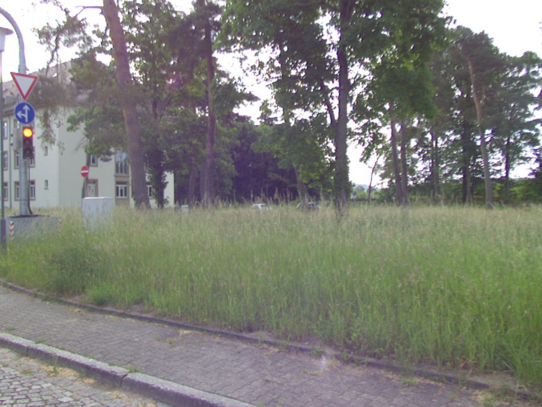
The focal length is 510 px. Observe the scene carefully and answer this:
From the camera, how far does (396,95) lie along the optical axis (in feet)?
65.6

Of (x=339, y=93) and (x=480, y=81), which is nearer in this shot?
(x=339, y=93)

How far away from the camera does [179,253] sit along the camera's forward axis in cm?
682

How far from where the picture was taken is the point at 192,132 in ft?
98.2

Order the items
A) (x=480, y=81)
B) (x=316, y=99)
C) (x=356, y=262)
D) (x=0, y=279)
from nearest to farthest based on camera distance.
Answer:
(x=356, y=262)
(x=0, y=279)
(x=316, y=99)
(x=480, y=81)

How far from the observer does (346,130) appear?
21.5 m

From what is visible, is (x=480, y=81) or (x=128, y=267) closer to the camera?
(x=128, y=267)

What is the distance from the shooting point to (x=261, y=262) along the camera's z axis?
6.32m

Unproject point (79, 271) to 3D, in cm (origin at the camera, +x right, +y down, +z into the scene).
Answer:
(-293, 100, 760)

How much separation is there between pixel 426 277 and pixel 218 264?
2366mm

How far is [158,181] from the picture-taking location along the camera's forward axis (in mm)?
29325

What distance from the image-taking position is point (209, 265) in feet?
20.4

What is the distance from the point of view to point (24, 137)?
53.9 metres

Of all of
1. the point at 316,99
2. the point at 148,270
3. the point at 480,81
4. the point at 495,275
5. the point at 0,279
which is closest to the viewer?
the point at 495,275

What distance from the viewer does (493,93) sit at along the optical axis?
46201mm

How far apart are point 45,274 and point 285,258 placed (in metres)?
4.65

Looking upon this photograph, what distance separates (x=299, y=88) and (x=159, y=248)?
14161 mm

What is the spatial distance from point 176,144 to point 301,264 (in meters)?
25.0

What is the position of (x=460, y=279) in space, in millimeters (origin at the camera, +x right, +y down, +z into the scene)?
(1792, 701, 5186)

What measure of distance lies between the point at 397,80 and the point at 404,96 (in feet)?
3.13

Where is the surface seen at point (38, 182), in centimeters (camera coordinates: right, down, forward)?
(-2474, -210, 5240)

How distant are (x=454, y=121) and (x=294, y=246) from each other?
50.3m

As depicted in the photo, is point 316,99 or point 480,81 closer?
point 316,99
